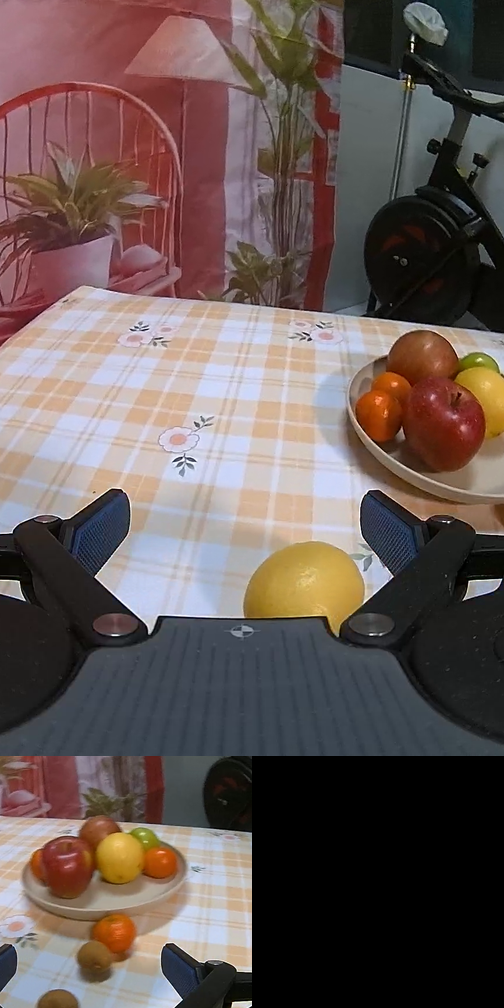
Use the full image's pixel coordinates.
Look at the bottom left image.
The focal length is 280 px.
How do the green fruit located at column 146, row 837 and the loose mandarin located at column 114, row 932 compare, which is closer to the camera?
The loose mandarin
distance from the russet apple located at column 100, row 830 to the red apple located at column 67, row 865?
9.5 centimeters
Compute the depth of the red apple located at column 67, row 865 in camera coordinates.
28.1 centimeters
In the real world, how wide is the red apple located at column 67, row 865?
5.3 centimeters
